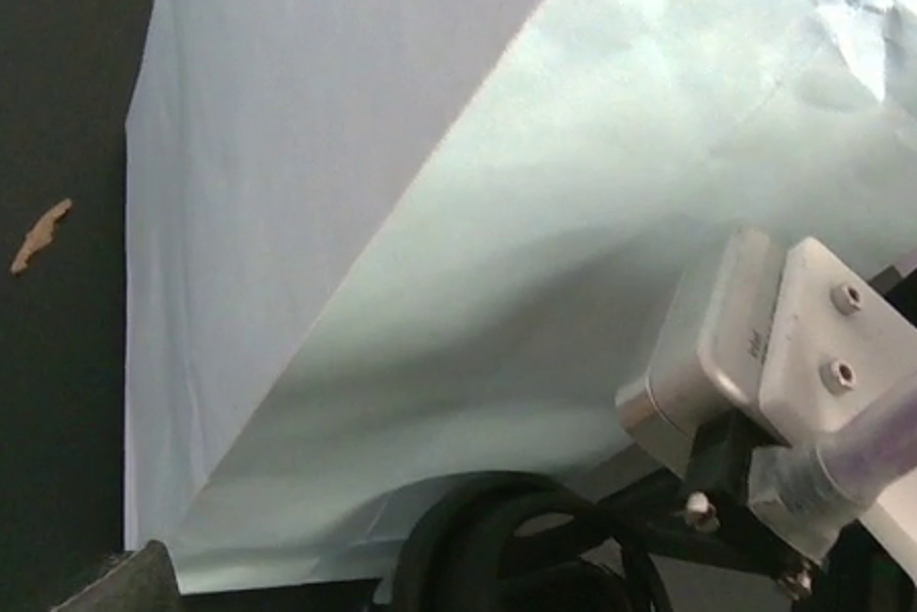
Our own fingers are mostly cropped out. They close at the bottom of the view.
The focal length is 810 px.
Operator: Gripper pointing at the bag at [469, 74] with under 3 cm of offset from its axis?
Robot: No
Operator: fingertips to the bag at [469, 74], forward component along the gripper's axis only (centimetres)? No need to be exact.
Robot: 5
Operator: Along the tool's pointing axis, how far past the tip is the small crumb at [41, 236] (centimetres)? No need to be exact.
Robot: 21
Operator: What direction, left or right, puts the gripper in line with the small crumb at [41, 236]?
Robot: left
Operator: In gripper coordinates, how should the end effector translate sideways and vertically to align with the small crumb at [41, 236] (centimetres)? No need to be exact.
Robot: left: 19, then down: 3
